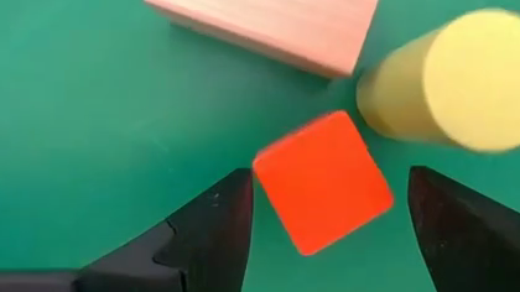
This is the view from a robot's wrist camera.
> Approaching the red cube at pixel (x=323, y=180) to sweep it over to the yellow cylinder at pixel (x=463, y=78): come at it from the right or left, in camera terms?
Left.
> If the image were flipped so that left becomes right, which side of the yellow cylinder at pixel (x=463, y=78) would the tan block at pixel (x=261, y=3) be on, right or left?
Right.
